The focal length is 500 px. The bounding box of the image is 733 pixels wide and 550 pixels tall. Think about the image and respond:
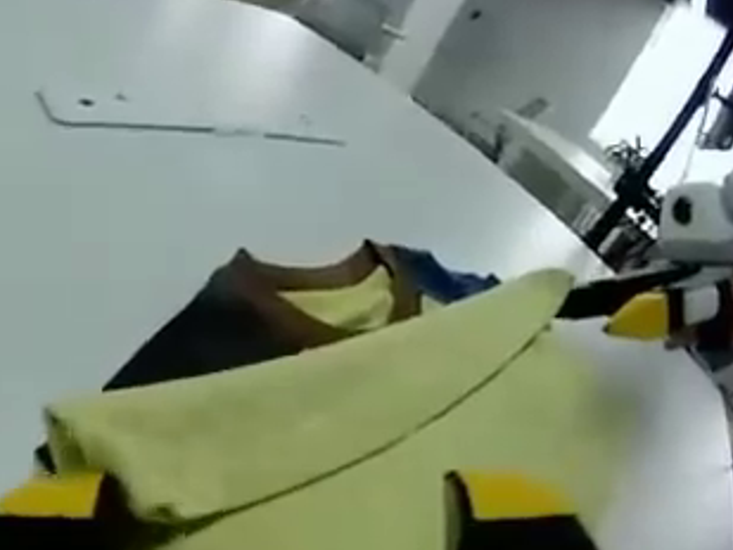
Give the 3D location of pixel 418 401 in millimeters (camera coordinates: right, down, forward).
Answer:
(26, 59, 230)

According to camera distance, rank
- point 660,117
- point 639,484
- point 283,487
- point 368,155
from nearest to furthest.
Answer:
1. point 283,487
2. point 639,484
3. point 368,155
4. point 660,117

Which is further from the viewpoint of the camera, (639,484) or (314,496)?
(639,484)

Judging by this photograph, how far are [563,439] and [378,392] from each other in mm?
150

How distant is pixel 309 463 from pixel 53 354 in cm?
10.1

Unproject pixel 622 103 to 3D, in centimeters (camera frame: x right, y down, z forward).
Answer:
(254.7, -161.4, 420.8)

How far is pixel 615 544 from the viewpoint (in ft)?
0.778

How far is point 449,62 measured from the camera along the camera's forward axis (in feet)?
16.349

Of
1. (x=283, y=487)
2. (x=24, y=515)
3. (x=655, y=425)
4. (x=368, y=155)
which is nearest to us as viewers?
(x=24, y=515)

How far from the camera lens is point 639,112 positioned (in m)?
4.140

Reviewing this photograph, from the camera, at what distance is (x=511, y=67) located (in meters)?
4.673

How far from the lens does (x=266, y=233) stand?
28.6 centimetres

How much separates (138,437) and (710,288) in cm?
34.1

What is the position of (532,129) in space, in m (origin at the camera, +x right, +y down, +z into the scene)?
(0.853, -0.717, 2.353)

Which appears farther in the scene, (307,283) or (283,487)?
(307,283)

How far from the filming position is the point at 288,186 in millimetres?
350

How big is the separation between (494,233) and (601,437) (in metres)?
0.259

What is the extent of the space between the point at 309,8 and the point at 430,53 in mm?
2244

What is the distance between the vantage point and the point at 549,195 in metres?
2.590

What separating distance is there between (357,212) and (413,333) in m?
0.148

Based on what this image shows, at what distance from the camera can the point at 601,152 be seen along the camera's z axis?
13.960 ft

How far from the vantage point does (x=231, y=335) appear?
20.1 centimetres

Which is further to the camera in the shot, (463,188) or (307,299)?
(463,188)
